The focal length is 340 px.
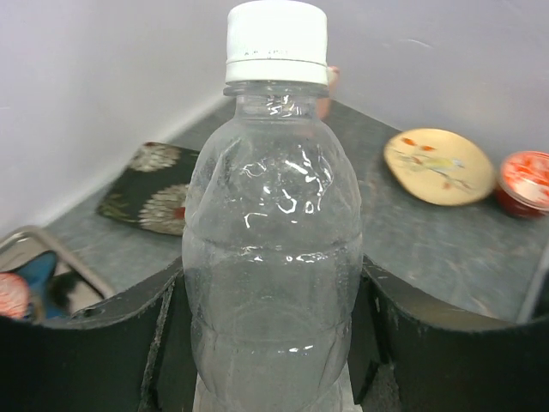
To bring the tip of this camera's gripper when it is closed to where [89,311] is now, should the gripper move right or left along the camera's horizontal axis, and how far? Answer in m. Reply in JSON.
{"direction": "left", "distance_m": 0.042}

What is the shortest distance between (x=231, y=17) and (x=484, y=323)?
96 mm

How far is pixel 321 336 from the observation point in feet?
0.305

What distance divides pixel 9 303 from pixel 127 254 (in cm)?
16.8

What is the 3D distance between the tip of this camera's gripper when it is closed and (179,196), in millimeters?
508

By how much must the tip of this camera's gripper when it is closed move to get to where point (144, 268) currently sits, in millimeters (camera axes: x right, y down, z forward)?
(-219, 81, 397)

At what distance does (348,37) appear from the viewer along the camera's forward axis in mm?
733

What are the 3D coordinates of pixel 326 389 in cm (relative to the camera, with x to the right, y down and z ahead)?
(1.4, 5.5, 10.0)

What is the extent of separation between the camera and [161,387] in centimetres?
8.2

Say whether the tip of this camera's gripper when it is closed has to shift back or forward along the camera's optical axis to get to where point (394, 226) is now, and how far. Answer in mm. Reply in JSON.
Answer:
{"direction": "forward", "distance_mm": 441}

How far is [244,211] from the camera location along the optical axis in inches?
3.32

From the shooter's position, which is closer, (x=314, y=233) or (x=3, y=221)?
(x=314, y=233)

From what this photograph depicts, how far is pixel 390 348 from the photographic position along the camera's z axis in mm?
79

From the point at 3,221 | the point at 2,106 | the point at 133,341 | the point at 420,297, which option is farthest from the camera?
the point at 3,221

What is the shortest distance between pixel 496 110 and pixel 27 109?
0.814 metres

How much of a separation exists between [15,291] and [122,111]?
354 mm

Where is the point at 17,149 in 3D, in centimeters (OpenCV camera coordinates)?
(-41.6, -9.1, 52.7)

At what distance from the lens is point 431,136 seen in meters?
0.699

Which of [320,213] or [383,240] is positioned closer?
[320,213]

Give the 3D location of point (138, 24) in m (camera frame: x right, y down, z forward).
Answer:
(-0.247, -0.319, 0.582)

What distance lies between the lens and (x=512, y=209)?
57.9 centimetres

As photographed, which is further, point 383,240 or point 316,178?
point 383,240

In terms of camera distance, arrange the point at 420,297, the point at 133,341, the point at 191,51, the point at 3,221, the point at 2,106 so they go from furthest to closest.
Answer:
the point at 191,51, the point at 3,221, the point at 2,106, the point at 420,297, the point at 133,341

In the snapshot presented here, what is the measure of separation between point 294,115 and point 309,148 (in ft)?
0.035

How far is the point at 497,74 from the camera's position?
0.597 meters

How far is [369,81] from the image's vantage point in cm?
76.9

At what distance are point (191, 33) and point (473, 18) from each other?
0.522 metres
